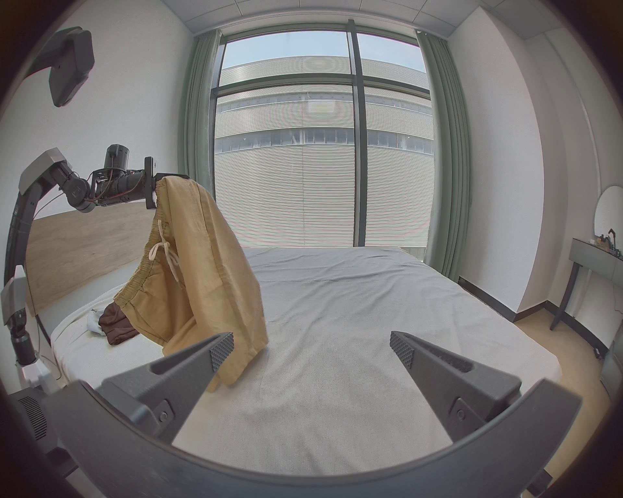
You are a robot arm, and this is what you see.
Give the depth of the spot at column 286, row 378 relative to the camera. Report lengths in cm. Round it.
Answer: 33 cm.
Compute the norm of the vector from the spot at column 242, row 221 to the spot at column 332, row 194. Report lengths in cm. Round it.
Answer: 91 cm or so.
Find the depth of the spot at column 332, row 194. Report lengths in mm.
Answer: 1530 mm from the camera.
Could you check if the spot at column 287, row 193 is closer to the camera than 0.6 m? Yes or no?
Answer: No.
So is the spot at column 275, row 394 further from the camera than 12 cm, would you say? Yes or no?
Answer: Yes.
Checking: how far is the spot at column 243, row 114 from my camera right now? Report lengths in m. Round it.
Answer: 1.32 m, roughly.
